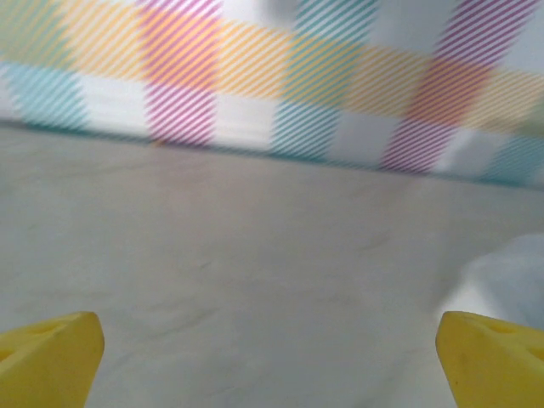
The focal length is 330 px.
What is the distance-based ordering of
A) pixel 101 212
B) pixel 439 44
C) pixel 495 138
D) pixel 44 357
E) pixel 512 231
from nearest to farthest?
pixel 44 357 < pixel 101 212 < pixel 439 44 < pixel 512 231 < pixel 495 138

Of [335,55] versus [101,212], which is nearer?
[101,212]

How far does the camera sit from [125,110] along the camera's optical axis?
45.5cm

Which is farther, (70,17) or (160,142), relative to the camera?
(160,142)

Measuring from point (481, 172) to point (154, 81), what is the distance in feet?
1.700

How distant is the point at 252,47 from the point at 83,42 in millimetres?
200

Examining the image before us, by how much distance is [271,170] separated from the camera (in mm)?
468

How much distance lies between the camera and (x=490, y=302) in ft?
0.945

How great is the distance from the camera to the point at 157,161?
44.6cm

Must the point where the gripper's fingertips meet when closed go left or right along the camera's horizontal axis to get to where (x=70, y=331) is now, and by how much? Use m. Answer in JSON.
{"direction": "left", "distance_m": 0.048}

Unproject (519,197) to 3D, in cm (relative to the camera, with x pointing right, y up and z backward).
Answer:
(39.7, 1.2, -51.8)

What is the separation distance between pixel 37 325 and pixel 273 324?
25.4 cm

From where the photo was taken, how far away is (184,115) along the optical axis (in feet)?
1.511

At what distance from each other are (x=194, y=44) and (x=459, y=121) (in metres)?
0.376

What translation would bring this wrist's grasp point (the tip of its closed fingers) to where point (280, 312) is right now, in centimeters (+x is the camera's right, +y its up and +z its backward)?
(1.2, -6.8, -22.9)

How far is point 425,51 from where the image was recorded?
0.404m

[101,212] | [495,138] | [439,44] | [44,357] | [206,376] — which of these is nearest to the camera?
[44,357]

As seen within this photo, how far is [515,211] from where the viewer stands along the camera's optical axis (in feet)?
1.613

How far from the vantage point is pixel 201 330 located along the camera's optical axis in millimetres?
298

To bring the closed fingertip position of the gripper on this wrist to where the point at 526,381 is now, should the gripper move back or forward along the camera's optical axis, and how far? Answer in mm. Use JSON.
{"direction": "back", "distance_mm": 29}

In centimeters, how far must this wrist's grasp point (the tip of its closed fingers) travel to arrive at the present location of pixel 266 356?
22.1

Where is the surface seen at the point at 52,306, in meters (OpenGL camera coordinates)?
(-0.190, -0.089, -0.291)

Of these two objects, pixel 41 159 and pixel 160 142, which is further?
pixel 160 142

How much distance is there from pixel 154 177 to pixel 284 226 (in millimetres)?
176

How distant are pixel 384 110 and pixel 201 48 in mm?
255

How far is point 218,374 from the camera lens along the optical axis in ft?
0.902

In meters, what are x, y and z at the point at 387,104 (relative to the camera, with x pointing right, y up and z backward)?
(0.164, 0.137, -0.453)
